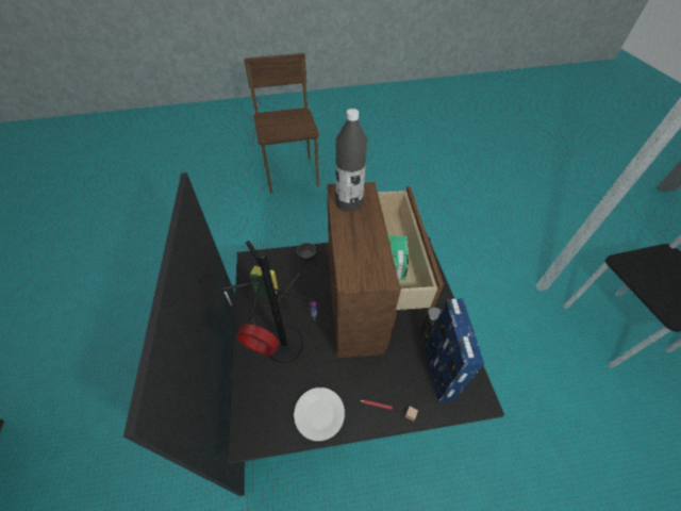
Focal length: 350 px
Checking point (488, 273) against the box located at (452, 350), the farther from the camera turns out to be point (488, 273).
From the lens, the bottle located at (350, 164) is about 97.2 centimeters away.
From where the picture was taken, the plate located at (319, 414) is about 110.0 centimeters away.
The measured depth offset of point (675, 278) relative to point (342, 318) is 68.3 centimeters.
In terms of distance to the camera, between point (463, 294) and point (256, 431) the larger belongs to point (463, 294).
